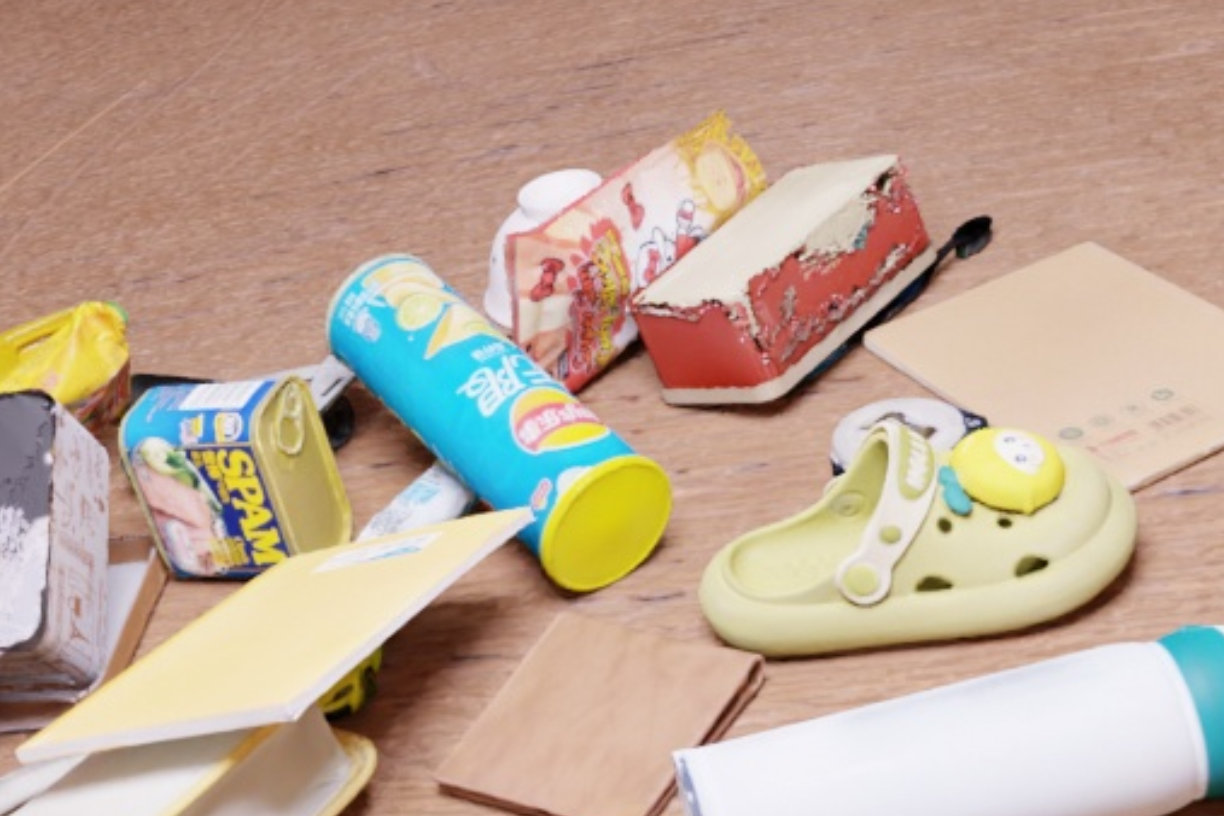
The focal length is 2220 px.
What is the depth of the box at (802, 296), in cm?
117.4
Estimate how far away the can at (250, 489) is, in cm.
109.6
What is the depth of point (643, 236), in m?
1.159
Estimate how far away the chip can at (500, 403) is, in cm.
108.1
